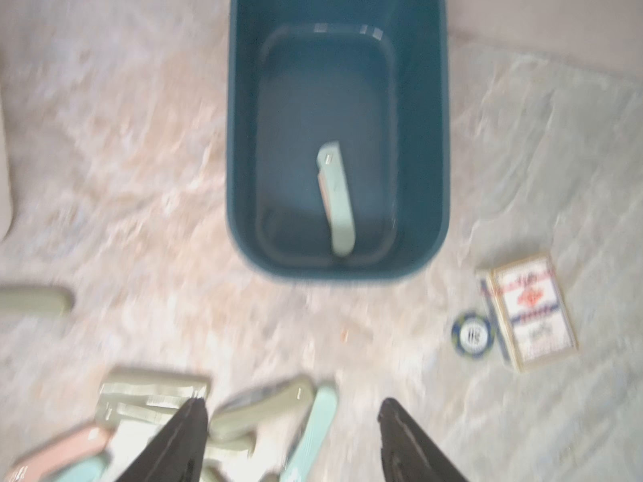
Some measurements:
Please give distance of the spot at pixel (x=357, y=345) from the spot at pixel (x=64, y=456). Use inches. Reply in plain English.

As the crow flies, the spot at pixel (x=357, y=345) to the spot at pixel (x=64, y=456) is 11.3 in.

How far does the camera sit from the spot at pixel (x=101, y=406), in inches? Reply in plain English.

The image puts the spot at pixel (x=101, y=406) at a depth of 8.9 in.

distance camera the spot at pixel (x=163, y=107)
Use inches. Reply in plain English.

The distance between the camera and the spot at pixel (x=163, y=107) comes out to 10.3 in.

